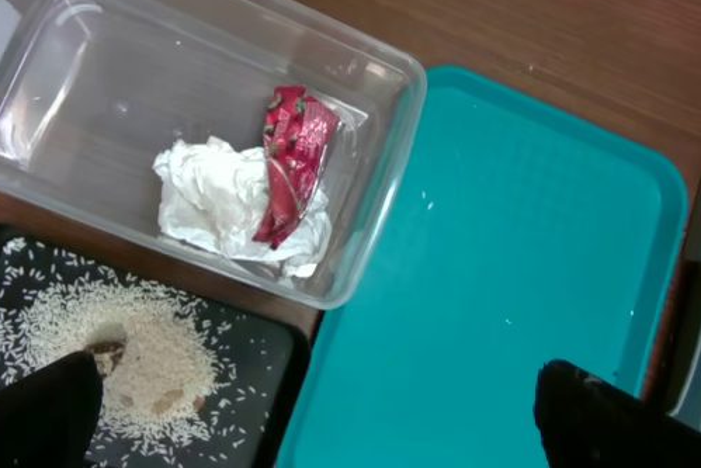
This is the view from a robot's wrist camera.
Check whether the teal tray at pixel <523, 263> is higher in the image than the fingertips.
yep

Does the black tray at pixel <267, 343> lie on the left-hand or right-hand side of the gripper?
left

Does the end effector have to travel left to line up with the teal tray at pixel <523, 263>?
nope

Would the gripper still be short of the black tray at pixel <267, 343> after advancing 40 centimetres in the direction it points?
nope

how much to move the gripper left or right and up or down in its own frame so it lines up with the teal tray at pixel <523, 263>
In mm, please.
right: 189 millimetres / down: 154 millimetres

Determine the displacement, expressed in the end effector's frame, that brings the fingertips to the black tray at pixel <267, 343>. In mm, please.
left: 44 millimetres / down: 194 millimetres / forward: 229 millimetres

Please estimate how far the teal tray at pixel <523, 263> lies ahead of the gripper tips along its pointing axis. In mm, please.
292 millimetres

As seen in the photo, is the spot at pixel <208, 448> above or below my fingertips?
below

